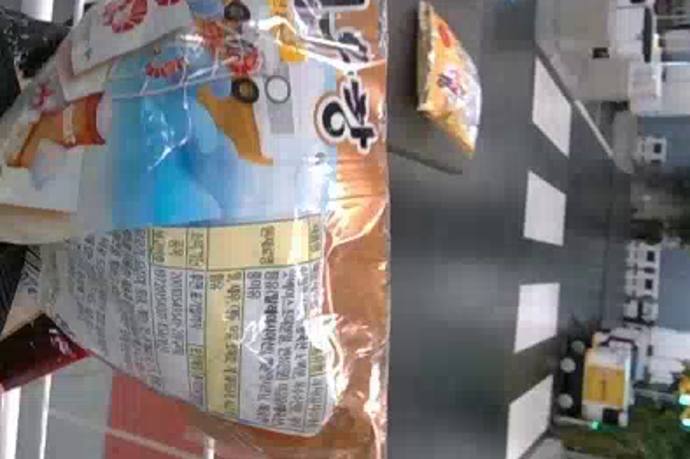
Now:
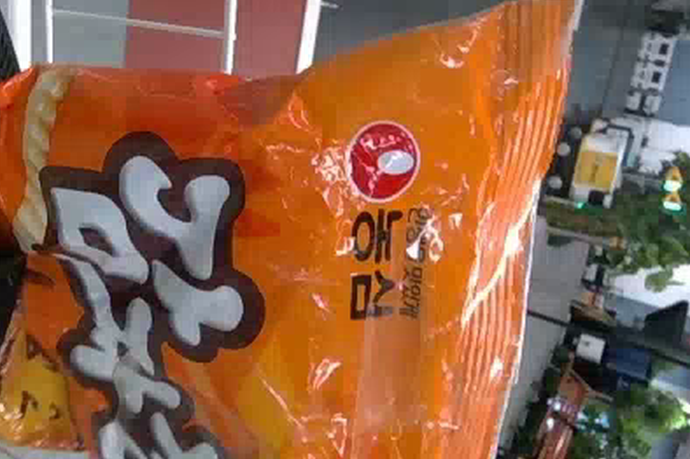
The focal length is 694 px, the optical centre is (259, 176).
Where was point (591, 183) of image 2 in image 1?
[602, 400]
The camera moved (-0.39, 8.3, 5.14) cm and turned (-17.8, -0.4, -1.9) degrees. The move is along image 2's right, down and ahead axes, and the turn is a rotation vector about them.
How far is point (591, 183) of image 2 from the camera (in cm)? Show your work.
In image 1: (602, 400)
Lens distortion: small
With the camera's turn undone = (602, 400) rotated by (17.8, 0.4, 1.9) degrees = (587, 188)
Parallax in y = 188 - 183 = 5 px, too small to triangulate
Estimated depth ≈ 717.7 cm
